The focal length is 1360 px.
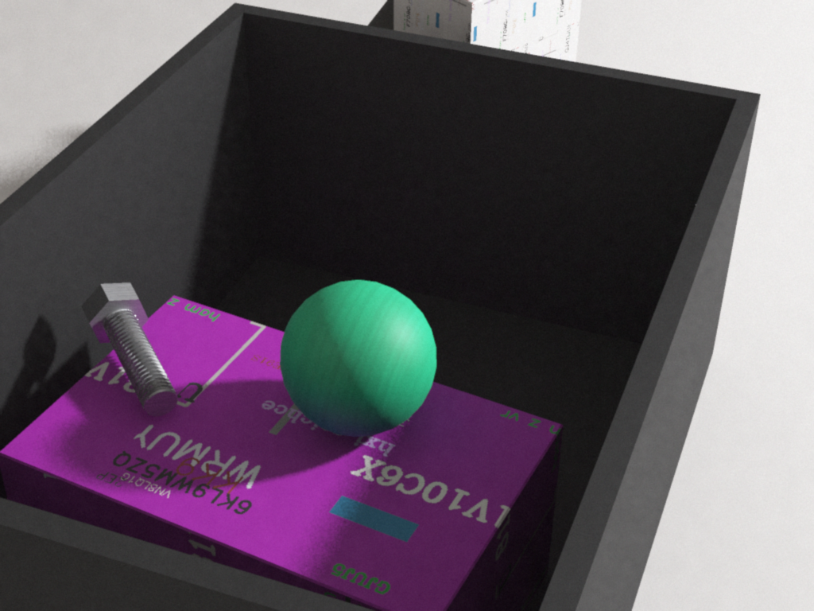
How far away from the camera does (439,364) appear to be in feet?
2.565

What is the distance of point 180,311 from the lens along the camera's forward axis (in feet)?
2.169

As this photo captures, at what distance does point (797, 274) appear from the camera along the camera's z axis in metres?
0.864

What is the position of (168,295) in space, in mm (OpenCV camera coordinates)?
(-133, -6, 759)

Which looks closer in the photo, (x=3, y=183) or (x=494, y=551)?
(x=494, y=551)

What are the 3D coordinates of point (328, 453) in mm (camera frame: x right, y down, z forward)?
(-34, 63, 581)

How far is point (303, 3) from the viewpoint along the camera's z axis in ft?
3.900

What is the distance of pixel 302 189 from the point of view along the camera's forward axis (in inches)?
32.51

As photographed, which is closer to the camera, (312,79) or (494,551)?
(494,551)

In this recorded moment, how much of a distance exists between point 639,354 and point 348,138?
1.045ft

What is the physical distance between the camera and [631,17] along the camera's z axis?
1.172 m

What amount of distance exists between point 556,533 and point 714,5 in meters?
0.672

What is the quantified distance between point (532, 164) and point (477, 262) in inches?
3.14

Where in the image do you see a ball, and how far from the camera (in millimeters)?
[358, 358], 547 millimeters

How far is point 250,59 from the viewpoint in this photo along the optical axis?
786 mm

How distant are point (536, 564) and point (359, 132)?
0.935 feet

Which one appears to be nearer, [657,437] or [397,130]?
[657,437]

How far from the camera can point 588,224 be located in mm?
766
